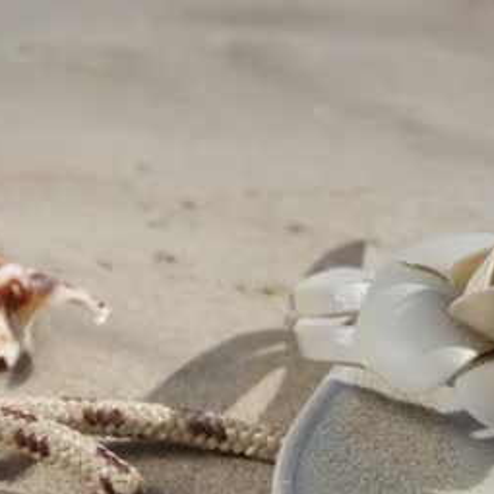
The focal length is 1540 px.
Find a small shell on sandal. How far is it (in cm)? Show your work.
Position in the image: (413, 330)
Opposite edges: (376, 276), (446, 382)
Size in pixels = sqrt((446 - 376)^2 + (382 - 276)^2) = 127 px
Real size: about 2.7 cm
Distance = focal length * real size / size in pixels = 1540 * 2.7 / 127 = 32.7 cm
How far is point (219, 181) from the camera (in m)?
0.529
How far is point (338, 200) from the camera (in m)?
0.508
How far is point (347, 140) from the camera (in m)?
0.552
